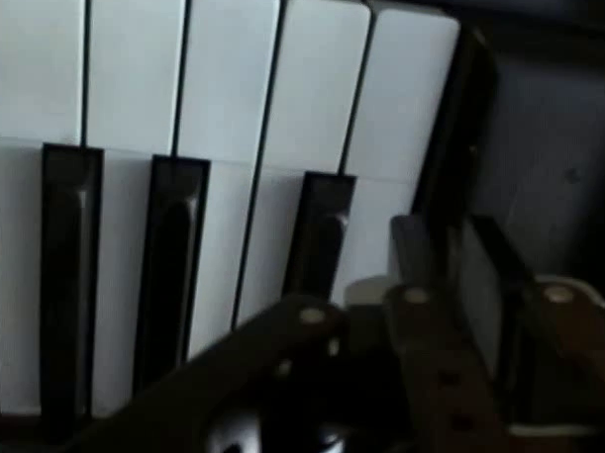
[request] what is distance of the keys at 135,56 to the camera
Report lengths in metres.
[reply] about 0.184 metres
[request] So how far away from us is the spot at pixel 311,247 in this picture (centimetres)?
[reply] about 21.0 centimetres
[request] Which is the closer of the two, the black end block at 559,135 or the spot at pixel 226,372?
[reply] the spot at pixel 226,372
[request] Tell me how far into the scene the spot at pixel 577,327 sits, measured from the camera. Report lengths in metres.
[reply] about 0.117 metres
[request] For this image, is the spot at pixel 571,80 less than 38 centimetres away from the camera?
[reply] yes
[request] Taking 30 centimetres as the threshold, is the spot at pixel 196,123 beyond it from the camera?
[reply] no
